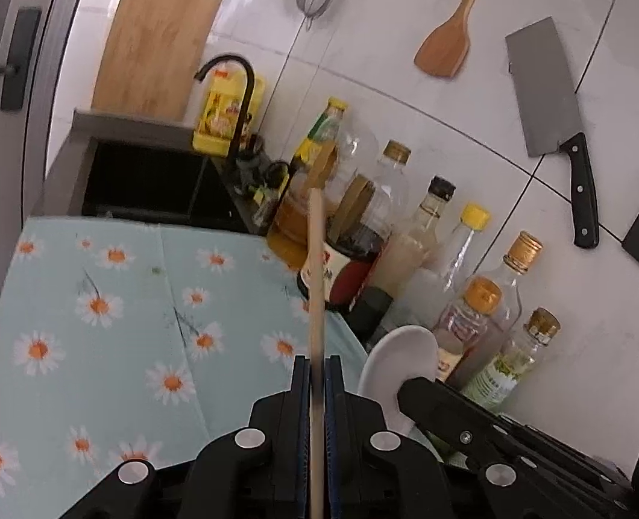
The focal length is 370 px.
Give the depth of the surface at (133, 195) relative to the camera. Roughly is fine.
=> 89cm
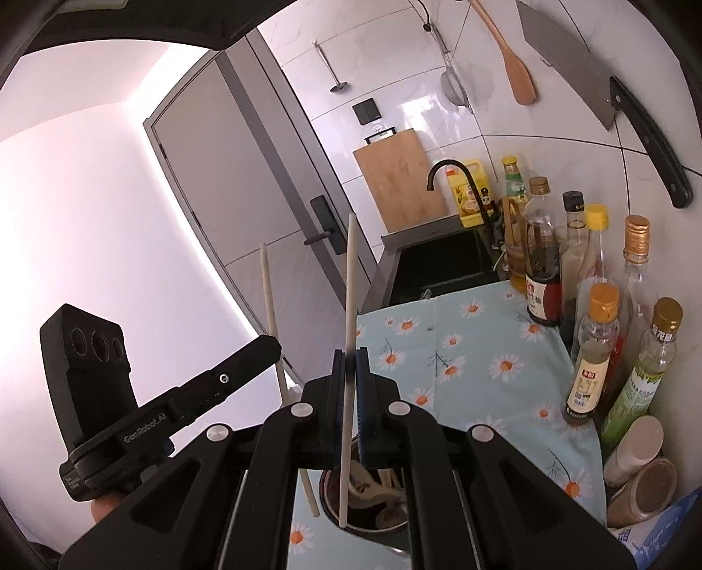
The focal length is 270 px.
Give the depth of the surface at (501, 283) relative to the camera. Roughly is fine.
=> 57cm
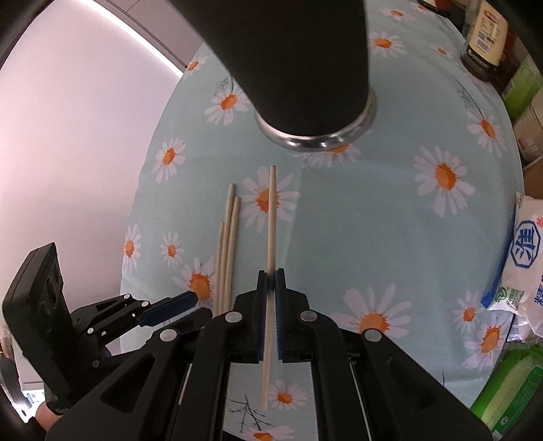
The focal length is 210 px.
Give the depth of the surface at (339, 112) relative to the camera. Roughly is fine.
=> 13cm
